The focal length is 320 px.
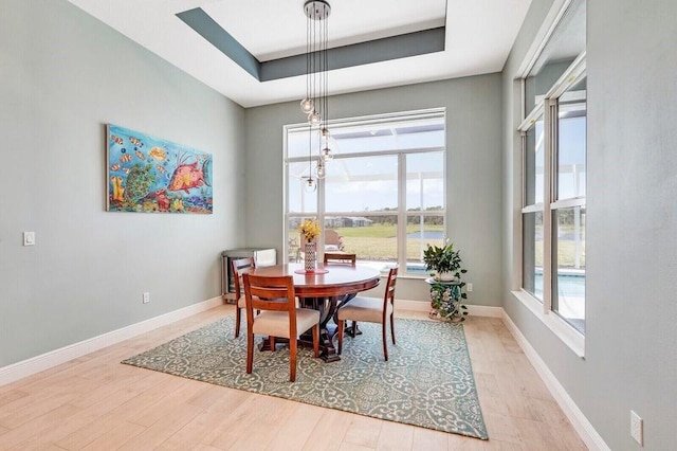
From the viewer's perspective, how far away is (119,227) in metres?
3.27

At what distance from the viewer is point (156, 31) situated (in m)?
3.21

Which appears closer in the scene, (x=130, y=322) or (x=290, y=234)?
(x=130, y=322)

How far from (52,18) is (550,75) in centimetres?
418

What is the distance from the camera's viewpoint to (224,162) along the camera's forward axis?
4.82 meters

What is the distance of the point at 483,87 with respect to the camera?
4125 mm

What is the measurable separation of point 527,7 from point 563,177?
64.8 inches

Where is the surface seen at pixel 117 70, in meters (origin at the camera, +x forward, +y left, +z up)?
(3.23, 2.24, 1.57)

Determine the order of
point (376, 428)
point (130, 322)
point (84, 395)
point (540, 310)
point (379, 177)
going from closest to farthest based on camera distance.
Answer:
point (376, 428) → point (84, 395) → point (540, 310) → point (130, 322) → point (379, 177)

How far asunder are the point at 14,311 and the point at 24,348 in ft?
1.02

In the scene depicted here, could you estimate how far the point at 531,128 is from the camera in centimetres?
319

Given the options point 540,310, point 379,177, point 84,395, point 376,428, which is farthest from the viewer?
point 379,177

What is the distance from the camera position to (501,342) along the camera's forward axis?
3199 mm

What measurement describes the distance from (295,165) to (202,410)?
383 centimetres

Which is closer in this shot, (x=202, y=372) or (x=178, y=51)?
(x=202, y=372)

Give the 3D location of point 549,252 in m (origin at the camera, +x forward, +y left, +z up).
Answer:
(2.61, -1.72, -0.22)

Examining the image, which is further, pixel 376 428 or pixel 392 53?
pixel 392 53

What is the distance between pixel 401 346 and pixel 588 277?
175 centimetres

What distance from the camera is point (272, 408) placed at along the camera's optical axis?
2088 mm

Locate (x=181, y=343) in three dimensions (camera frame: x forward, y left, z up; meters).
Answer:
(3.15, 1.55, -1.17)

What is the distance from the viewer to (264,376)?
2492mm

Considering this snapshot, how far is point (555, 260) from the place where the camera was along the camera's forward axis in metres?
2.53

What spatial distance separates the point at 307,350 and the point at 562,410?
195cm
